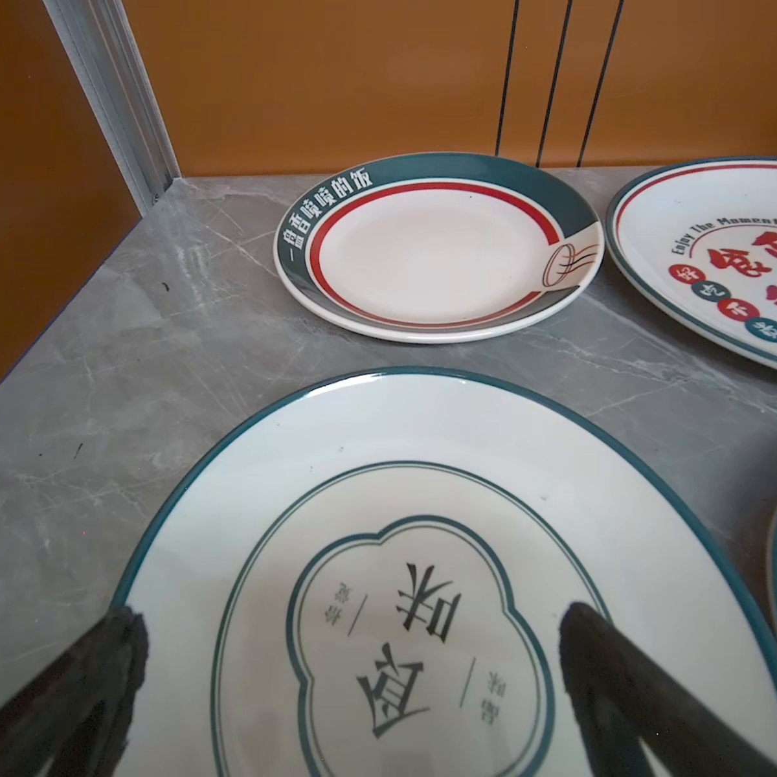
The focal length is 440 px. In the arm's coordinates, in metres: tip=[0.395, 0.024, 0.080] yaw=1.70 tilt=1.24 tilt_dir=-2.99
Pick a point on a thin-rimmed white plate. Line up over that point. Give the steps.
Thin-rimmed white plate: at (364, 562)
Spot straight below the gripper: (363, 700)
Gap right in the picture ≈ 0.002 m
Gap up in the picture ≈ 0.043 m
Picture right, in the arm's axes = (cos(yaw), sin(yaw)) = (cos(1.70), sin(1.70)) = (-0.129, 0.992)
Picture up, in the arm's axes = (-sin(yaw), cos(yaw)) = (-0.992, -0.129)
Move = gap right · picture right + gap up · picture up = 0.002 · (-0.129, 0.992) + 0.043 · (-0.992, -0.129) = (-0.043, -0.004) m
Goal = tip + move = (0.395, 0.024) + (-0.043, -0.004) = (0.352, 0.020) m
Length of the move = √((-0.043)² + (-0.004)²) = 0.043 m
Already lined up (within 0.02 m)? 0.043 ≥ 0.02, so no
